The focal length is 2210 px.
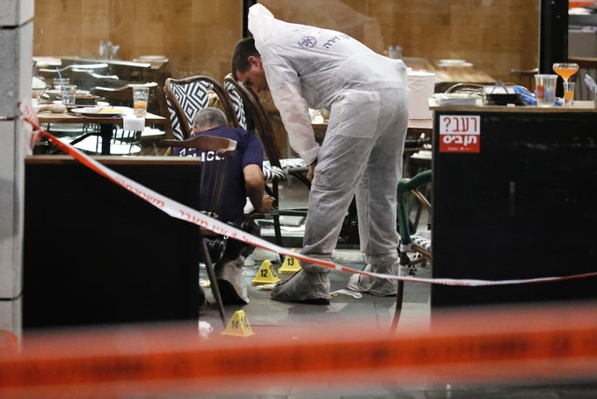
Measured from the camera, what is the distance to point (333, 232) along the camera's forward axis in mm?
13797

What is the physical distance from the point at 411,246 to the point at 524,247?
40.0 inches

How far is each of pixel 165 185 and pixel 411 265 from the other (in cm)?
266

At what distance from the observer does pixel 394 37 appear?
755 inches

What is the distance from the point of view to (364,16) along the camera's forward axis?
62.7 ft

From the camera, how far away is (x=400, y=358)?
8.37 m

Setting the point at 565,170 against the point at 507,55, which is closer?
the point at 565,170

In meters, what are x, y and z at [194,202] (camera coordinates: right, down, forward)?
(-0.47, 0.01, 9.95)

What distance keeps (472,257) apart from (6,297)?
2.59 metres

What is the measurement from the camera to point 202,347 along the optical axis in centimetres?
973

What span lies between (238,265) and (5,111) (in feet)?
14.7

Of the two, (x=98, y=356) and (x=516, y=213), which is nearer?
(x=98, y=356)

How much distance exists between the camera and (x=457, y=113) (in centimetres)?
1094

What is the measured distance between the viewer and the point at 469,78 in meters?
19.2

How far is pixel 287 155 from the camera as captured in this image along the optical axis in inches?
766

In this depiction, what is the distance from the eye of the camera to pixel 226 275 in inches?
541

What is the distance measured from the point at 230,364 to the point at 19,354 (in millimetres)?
1374

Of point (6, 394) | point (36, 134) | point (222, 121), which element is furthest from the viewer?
point (222, 121)

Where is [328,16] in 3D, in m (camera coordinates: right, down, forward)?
(0.26, -1.58, 19.03)

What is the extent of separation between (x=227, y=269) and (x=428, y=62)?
601 centimetres

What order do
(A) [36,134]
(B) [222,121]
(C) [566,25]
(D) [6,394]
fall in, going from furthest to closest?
(C) [566,25], (B) [222,121], (A) [36,134], (D) [6,394]

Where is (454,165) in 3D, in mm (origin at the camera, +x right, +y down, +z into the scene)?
(775, -171, 10999)

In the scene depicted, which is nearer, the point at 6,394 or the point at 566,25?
the point at 6,394
